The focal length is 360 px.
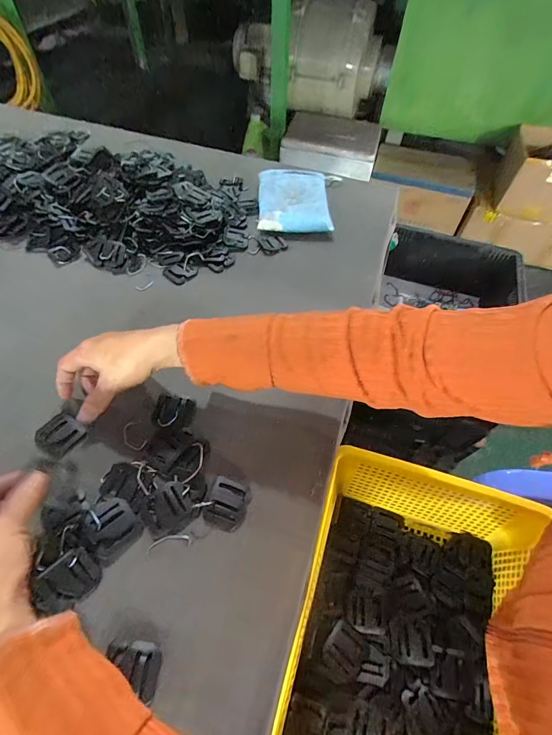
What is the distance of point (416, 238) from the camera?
0.720 metres

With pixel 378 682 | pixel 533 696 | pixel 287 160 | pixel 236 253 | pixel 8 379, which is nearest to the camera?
pixel 533 696

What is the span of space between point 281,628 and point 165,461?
178 mm

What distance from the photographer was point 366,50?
5.154ft

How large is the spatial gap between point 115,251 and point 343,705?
596mm

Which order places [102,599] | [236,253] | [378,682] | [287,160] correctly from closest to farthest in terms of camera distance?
1. [102,599]
2. [378,682]
3. [236,253]
4. [287,160]

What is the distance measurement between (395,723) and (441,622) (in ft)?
0.331

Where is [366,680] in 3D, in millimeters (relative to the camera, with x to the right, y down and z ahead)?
(89, 307, 357)

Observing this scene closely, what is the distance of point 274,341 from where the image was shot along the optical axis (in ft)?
1.013

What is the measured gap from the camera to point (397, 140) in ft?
6.659

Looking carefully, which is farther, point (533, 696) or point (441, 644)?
point (441, 644)

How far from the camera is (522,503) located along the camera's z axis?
37.2cm

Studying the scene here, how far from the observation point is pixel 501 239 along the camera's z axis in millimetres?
1728

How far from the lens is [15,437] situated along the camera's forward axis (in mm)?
381

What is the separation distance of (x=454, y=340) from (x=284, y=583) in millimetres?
249

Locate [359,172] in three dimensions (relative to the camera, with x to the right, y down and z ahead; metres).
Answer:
(0.378, -0.879, 1.644)

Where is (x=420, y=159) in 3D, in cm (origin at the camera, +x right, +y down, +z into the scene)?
(67.8, -97.6, 170.8)

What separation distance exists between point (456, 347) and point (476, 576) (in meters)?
0.318

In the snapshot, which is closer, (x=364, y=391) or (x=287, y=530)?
(x=364, y=391)

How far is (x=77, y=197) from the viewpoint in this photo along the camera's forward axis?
559mm

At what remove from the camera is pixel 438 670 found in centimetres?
36.1

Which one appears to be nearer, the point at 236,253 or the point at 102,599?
the point at 102,599

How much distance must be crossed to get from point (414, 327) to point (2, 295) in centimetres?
52.3
